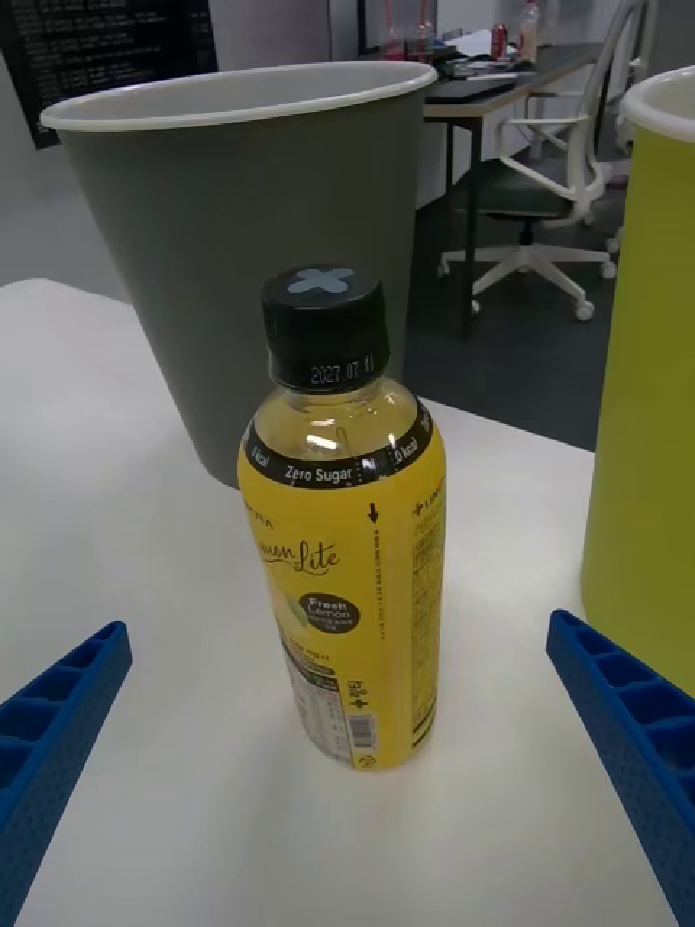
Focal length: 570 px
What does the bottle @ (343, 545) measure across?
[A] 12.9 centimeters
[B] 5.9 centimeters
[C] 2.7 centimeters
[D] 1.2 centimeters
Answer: [B] 5.9 centimeters
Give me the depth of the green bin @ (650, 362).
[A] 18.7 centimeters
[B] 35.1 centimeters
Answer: [A] 18.7 centimeters
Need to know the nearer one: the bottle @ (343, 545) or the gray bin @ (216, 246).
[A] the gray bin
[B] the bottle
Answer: [B] the bottle
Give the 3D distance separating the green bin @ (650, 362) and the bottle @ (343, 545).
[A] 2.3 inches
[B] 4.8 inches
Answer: [B] 4.8 inches
